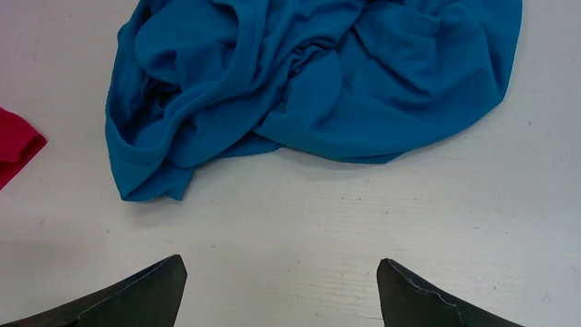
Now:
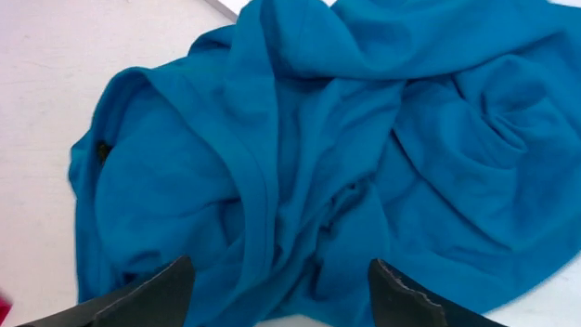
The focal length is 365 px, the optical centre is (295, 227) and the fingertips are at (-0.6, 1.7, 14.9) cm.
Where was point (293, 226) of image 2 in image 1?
[271, 53]
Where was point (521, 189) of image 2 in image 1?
[440, 59]
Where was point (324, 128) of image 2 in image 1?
[301, 0]
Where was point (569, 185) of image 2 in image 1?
[471, 54]
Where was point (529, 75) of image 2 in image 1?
out of view
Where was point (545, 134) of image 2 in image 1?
[456, 20]
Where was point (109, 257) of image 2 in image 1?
[138, 62]
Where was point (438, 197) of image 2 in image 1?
[382, 68]
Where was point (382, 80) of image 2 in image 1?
out of view
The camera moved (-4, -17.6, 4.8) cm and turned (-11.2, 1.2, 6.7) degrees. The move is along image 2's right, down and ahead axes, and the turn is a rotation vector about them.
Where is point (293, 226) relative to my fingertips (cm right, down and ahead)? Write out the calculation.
In image 1: (271, 53)
Lens distortion: small
With the camera's turn undone = (271, 53) rotated by (11.2, -1.2, -6.7) degrees = (233, -40)
Parallax in y = -40 - 226 = -266 px
Pixels from centre = -40 - 227 = -267 px
Depth = (focal length * move down - pixels from centre * move ahead) / parallax = (365 * (-17.6) - (-267) * 4.8) / (-266) = (-6424 - (-1281.6)) / (-266) = -5142.4 / (-266) = 19.3 cm
Right of the camera = (x - centre x) * depth / focal length = (293 - 295) * 19.3 / 365 = -0.1 cm
Down from the camera = (y - centre y) * depth / focal length = (226 - 227) * 19.3 / 365 = -0.1 cm
From the fingertips = (right, down, depth) - fingertips = (-0.1, -0.1, 19.3) - (-0.6, 1.7, 14.9) = (0.5, -1.8, 4.4) cm
Would closing now pinch that exact spot? no
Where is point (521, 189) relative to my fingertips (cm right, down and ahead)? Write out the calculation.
In image 1: (440, 59)
Lens distortion: small
With the camera's turn undone = (440, 59) rotated by (11.2, -1.2, -6.7) degrees = (421, -54)
Parallax in y = -54 - 189 = -243 px
Pixels from centre = -54 - 227 = -281 px
Depth = (focal length * move down - pixels from centre * move ahead) / parallax = (365 * (-17.6) - (-281) * 4.8) / (-243) = (-6424 - (-1348.8)) / (-243) = -5075.2 / (-243) = 20.9 cm
Right of the camera ≈ 13.1 cm
Down from the camera ≈ -2.2 cm
From the fingertips = (right, down, depth) - fingertips = (13.1, -2.2, 20.9) - (-0.6, 1.7, 14.9) = (13.7, -3.9, 6.0) cm
Would closing now pinch that exact spot? no
